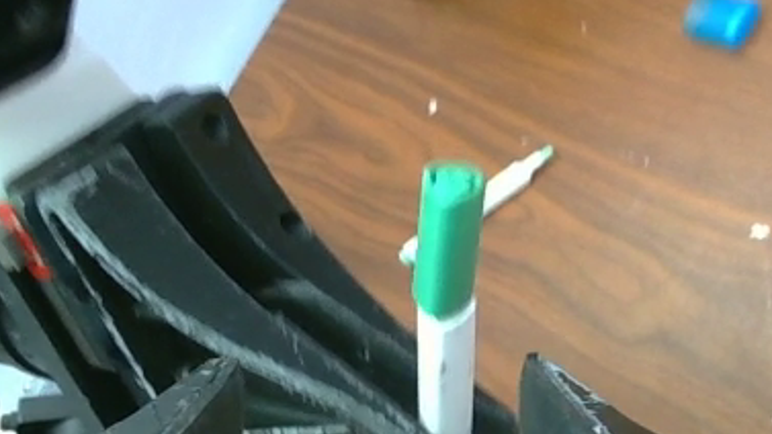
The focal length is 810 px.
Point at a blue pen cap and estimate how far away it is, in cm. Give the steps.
Pixel: (721, 17)
Edge pixels: (686, 10), (755, 27)
Apparent size = √((755 - 686)² + (27 - 10)²) = 71 px
Real size ≈ 3.6 cm
Depth = focal length · real size / apparent size = 810 · 3.6 / 71 = 41.1 cm
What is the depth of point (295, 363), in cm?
18.8
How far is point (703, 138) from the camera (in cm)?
41.4
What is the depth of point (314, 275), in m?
0.21
